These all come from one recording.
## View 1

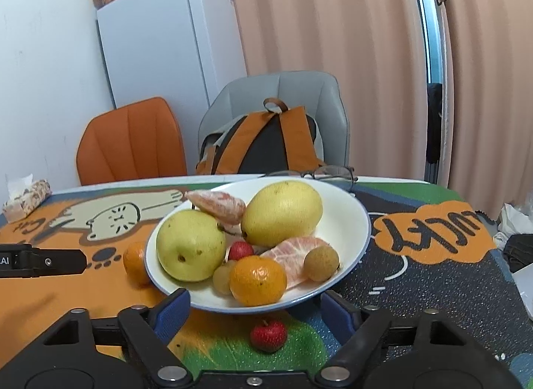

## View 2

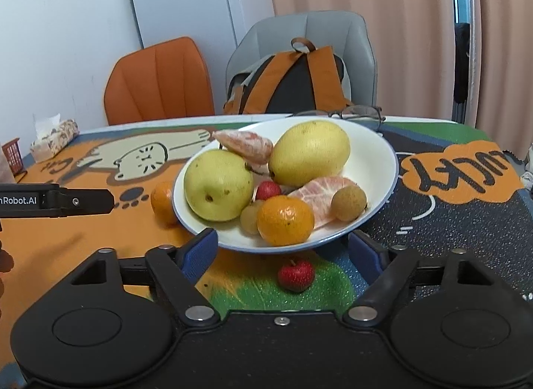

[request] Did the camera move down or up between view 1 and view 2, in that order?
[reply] down
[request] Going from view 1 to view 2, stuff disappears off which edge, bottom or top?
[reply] top
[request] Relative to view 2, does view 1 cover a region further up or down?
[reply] up
